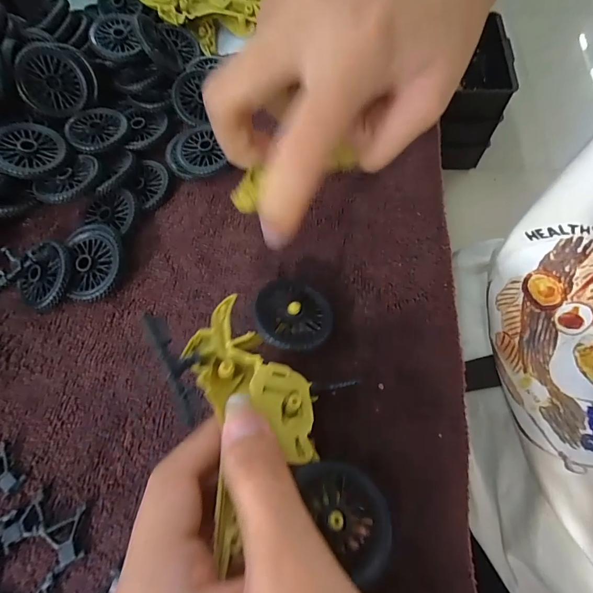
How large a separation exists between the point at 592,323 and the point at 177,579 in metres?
0.243

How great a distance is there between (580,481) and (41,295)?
328 mm

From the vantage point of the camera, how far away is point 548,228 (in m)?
0.228

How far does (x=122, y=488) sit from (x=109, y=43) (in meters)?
0.262

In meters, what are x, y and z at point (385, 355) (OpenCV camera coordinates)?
(0.043, 0.028, 0.178)

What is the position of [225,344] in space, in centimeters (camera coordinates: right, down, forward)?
(-3.0, 2.0, 15.8)

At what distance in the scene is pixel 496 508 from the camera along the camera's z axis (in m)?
0.264

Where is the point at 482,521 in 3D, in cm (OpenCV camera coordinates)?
(13.6, 16.5, 27.2)

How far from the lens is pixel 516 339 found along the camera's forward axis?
0.246m

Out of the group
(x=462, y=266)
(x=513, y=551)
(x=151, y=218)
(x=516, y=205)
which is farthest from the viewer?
(x=516, y=205)

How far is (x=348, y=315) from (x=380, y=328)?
17 mm

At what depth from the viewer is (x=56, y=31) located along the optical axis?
244 millimetres

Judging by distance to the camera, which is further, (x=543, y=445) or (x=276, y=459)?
(x=543, y=445)

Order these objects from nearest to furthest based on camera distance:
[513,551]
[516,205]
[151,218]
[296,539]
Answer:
1. [296,539]
2. [151,218]
3. [513,551]
4. [516,205]

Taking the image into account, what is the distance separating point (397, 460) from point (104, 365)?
14.6 centimetres

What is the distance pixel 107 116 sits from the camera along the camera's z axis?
23.8cm

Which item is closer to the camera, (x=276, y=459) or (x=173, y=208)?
(x=276, y=459)

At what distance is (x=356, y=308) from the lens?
0.624 feet

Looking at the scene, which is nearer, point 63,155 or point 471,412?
point 63,155

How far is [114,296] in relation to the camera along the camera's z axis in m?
0.201

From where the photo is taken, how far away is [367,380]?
172 mm

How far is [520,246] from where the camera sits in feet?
0.790

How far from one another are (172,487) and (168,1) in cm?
31.9
